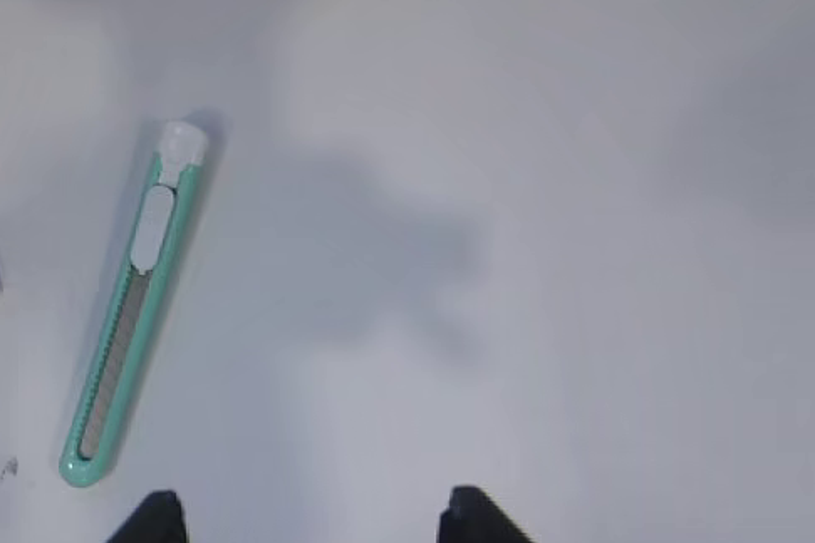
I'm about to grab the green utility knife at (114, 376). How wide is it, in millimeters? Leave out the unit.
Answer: 17
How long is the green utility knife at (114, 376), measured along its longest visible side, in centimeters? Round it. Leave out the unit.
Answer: 13
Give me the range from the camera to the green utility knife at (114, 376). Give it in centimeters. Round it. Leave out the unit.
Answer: 28
